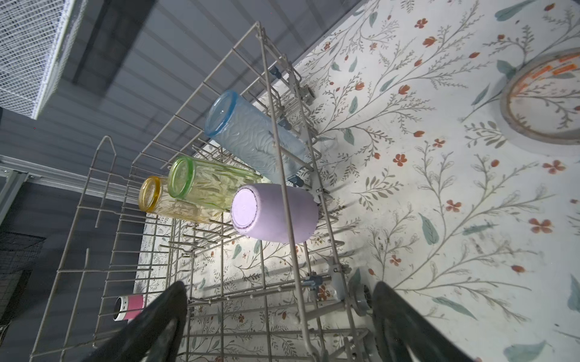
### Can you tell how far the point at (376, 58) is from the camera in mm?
351 millimetres

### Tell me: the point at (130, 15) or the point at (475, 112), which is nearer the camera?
the point at (475, 112)

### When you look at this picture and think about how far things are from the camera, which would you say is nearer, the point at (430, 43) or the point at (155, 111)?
the point at (430, 43)

